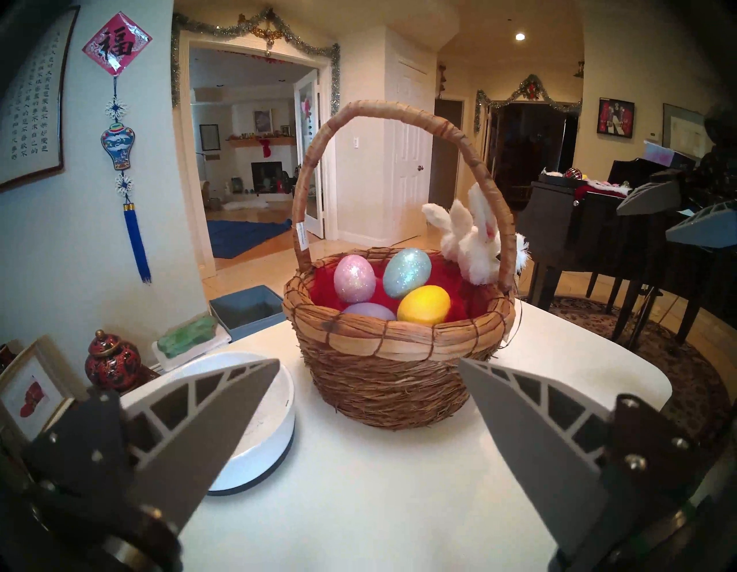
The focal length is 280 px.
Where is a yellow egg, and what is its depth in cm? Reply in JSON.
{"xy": [424, 306], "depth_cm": 23.0}
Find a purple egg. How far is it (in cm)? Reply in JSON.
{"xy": [368, 311], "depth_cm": 23.9}
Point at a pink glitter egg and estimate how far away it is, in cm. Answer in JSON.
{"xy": [354, 278], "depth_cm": 25.6}
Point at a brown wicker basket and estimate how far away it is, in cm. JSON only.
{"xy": [390, 359], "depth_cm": 20.7}
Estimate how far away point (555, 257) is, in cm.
115.5
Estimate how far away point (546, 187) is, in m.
1.197
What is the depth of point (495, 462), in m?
0.234
